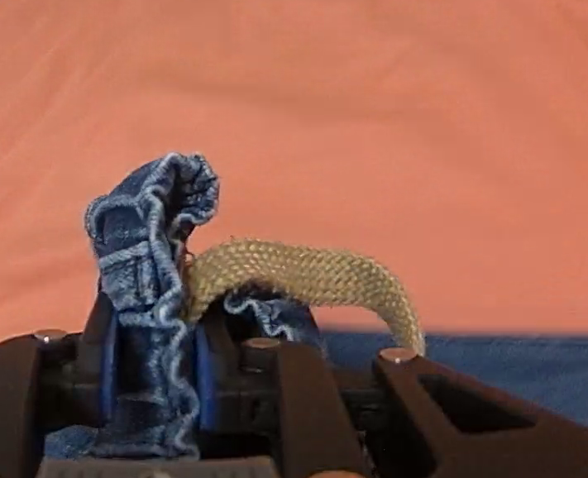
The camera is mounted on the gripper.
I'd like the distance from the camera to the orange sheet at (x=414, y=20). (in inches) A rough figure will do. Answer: 22
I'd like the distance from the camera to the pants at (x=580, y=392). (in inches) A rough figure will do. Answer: 14
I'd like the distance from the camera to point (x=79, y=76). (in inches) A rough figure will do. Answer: 25
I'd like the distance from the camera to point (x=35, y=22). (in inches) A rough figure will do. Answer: 29
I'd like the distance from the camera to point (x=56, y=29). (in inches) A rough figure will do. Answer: 28
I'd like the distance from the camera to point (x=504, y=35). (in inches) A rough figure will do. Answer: 21
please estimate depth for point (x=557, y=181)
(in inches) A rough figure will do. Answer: 17
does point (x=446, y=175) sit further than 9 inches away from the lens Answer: yes
